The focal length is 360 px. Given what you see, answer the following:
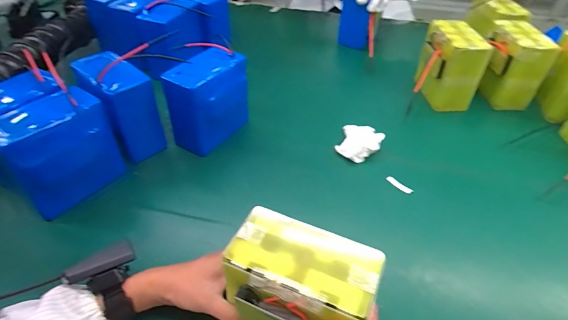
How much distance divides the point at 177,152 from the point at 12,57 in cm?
37.3

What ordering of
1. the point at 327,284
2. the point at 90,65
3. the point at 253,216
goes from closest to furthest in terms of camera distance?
1. the point at 327,284
2. the point at 253,216
3. the point at 90,65

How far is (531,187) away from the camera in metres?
0.60

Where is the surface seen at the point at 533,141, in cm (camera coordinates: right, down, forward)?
(48.7, -3.7, 69.3)

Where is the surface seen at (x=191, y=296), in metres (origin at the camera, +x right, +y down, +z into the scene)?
(-0.101, 0.149, 0.388)

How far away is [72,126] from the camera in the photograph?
0.50 metres

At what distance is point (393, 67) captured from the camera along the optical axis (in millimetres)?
1002

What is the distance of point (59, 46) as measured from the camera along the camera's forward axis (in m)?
0.81

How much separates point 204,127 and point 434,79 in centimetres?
48.1

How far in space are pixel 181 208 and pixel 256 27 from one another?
2.480ft

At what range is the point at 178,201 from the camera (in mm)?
615

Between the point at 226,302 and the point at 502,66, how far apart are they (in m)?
0.70

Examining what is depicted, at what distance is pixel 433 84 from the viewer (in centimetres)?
74.7

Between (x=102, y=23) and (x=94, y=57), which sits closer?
(x=94, y=57)

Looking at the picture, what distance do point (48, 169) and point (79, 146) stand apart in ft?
0.17

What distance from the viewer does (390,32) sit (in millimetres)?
1120

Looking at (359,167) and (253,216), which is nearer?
(253,216)

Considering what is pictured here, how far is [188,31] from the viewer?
0.81 metres

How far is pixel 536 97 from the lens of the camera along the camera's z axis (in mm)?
772

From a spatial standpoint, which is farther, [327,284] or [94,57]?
[94,57]

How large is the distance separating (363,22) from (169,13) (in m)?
0.47

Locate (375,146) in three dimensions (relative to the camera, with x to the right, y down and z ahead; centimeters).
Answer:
(16.5, -2.5, 64.2)

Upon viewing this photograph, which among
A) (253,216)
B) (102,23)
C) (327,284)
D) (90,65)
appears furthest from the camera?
(102,23)
